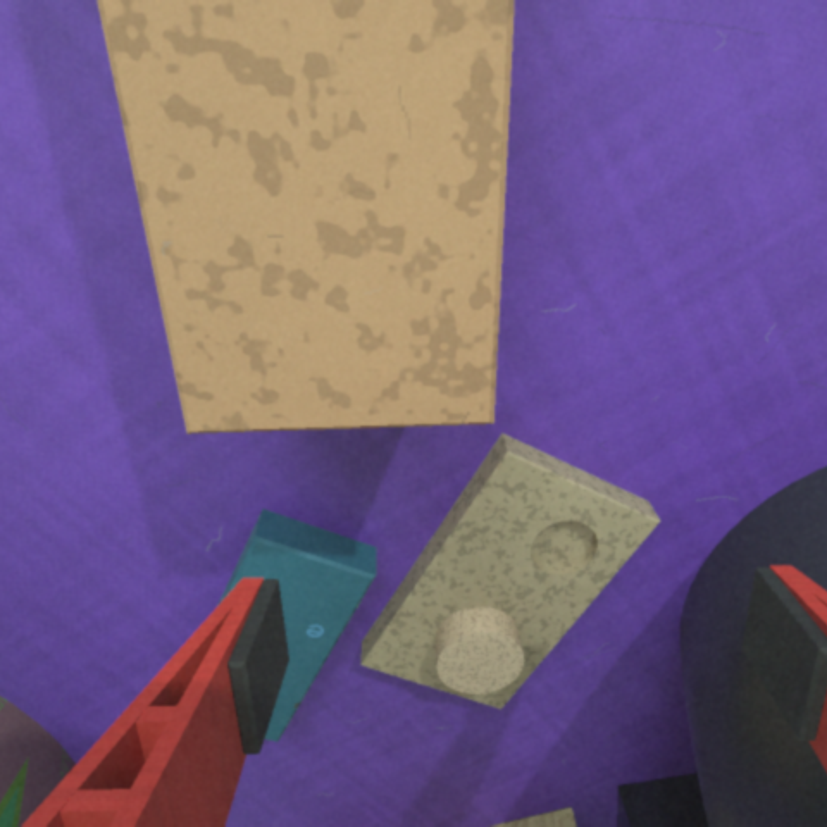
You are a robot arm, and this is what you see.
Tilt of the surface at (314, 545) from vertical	1 deg
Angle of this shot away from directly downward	28 deg
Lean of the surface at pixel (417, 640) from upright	90 deg
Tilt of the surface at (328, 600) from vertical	90 deg
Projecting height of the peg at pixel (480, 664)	8 mm
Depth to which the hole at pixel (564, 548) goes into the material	4 mm
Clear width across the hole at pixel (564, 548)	17 mm
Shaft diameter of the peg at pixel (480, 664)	22 mm
